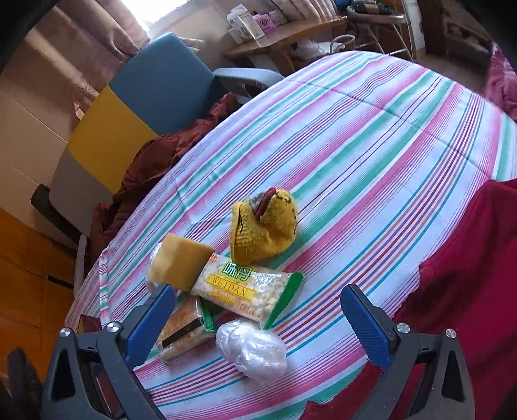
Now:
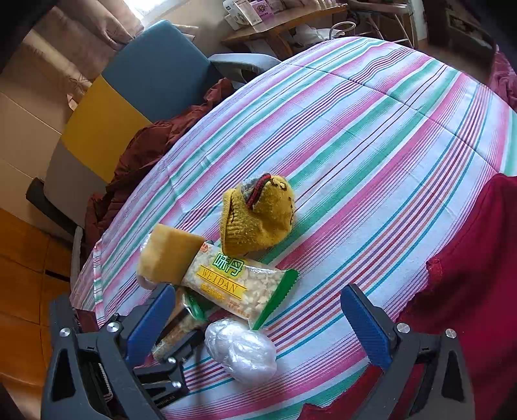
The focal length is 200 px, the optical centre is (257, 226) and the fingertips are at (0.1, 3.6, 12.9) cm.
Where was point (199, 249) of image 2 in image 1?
[208, 259]
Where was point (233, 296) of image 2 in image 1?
[244, 299]
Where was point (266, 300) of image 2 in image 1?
[275, 301]
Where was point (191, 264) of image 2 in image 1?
[201, 273]
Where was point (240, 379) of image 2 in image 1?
[254, 376]
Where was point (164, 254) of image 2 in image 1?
[174, 261]
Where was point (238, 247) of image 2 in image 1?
[246, 255]
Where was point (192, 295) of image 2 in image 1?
[203, 303]
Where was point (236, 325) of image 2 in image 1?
[247, 325]
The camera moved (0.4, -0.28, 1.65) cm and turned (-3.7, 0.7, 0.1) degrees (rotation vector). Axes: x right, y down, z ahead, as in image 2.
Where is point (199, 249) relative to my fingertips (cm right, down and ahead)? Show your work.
In image 1: (208, 259)
Lens distortion: small
Corrected for the turn = (208, 259) rotated by (3.7, -0.7, -0.1) degrees = (206, 246)
Shift in x = 206 - 199 = 7 px, too small to triangulate
Depth ≈ 20.9 cm
Right of the camera ≈ -6.3 cm
Down from the camera ≈ 2.5 cm
From the fingertips = (right, down, depth) - fingertips = (-6.3, 2.5, 20.9) - (0.1, 3.6, 12.9) = (-6.4, -1.1, 8.0) cm
Between the fingers? no
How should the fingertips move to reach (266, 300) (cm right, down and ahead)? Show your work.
In image 1: (275, 301)
Lens distortion: too large to triangulate
Depth ≈ 15.0 cm
Right of the camera ≈ 0.7 cm
Down from the camera ≈ 5.9 cm
From the fingertips = (right, down, depth) - fingertips = (0.7, 5.9, 15.0) - (0.1, 3.6, 12.9) = (0.6, 2.3, 2.1) cm
Between the fingers? no
